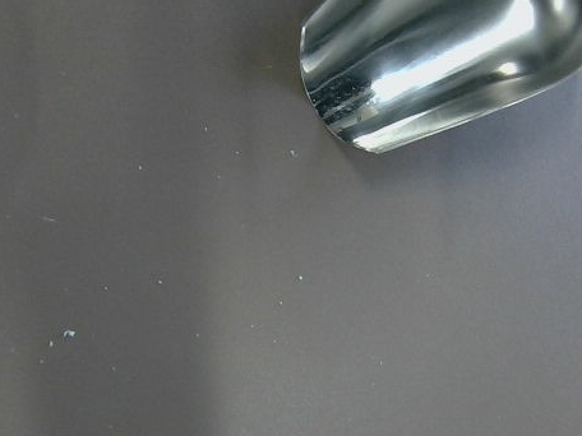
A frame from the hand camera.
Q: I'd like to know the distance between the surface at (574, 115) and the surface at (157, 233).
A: My estimate is 22.1 centimetres.
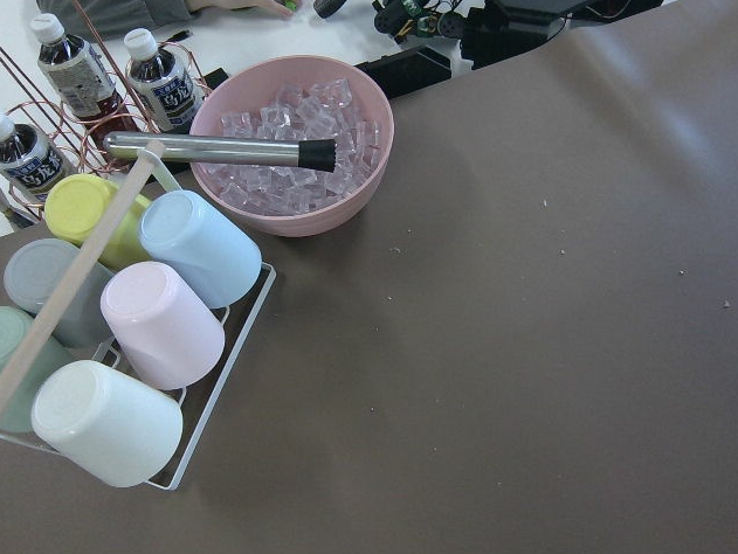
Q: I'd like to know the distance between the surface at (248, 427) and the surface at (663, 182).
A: My estimate is 49.8 centimetres.
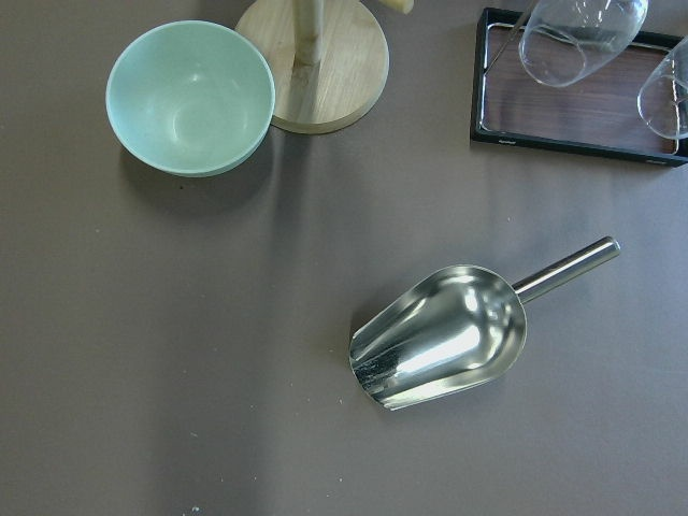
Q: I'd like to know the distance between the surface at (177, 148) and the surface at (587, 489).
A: My estimate is 46.6 centimetres.
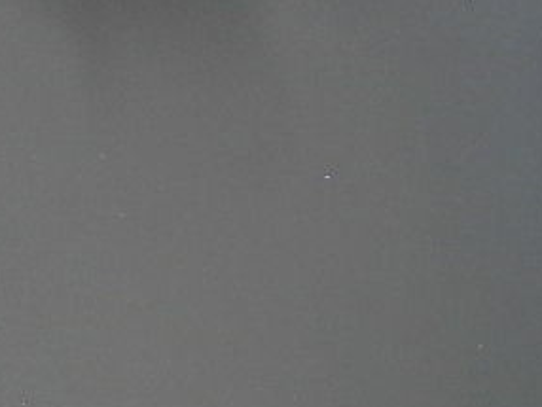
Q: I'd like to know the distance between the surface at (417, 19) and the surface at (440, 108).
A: My estimate is 4.2 centimetres.
